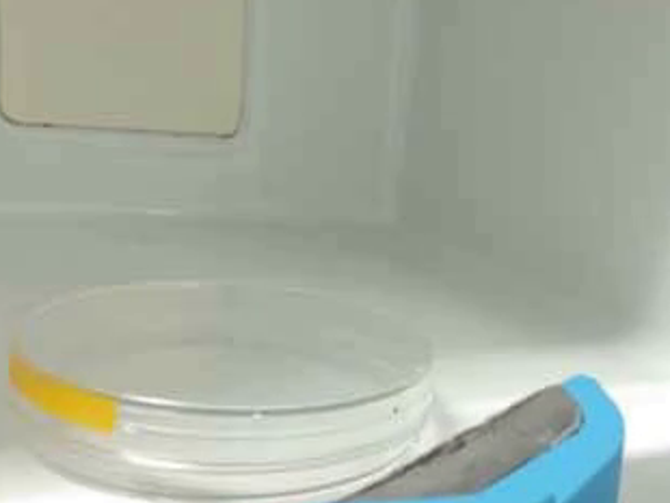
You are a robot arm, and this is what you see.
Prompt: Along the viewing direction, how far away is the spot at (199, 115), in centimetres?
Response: 41.0 cm.

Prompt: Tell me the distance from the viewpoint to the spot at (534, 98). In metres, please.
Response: 0.349 m.

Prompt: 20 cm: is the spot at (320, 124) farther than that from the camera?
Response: Yes.

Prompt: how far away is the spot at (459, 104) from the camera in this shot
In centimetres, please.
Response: 39.7 cm.

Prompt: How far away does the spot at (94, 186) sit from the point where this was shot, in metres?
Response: 0.408 m.

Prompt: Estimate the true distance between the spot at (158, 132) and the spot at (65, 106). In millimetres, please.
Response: 36 mm.

